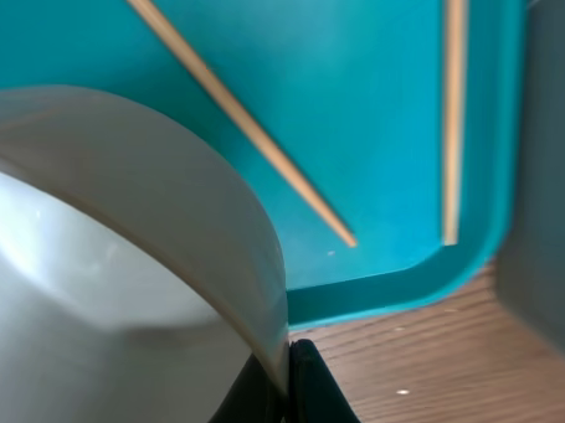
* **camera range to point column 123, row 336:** 15.1 cm
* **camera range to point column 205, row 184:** 8.3 cm
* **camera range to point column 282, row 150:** 18.2 cm
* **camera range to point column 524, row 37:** 16.5 cm
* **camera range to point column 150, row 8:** 15.6 cm
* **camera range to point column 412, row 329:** 22.8 cm
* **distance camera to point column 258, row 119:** 17.6 cm
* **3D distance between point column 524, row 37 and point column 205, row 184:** 15.6 cm
